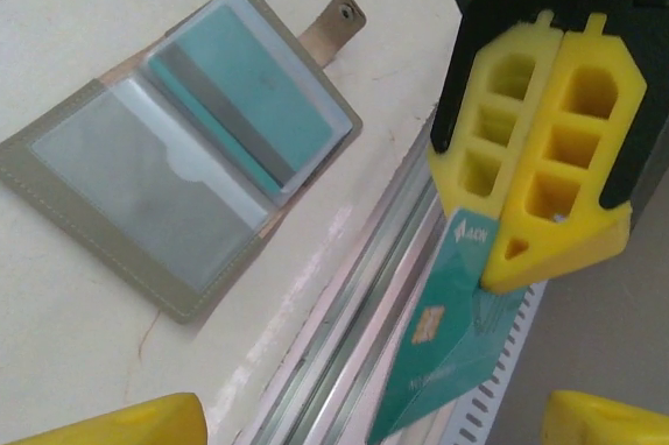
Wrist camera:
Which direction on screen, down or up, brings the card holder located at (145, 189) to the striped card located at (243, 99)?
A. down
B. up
B
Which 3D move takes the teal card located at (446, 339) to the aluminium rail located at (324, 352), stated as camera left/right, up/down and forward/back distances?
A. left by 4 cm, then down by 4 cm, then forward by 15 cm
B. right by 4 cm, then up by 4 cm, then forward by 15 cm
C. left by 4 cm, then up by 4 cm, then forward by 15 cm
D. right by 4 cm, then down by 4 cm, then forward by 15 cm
A
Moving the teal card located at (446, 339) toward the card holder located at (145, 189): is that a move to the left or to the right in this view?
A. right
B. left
B
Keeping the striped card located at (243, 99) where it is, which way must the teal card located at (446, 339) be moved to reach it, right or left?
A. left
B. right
A
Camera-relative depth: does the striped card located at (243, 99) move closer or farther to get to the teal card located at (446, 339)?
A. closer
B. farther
A
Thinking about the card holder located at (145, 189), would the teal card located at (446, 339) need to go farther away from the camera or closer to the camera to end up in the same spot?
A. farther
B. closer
A
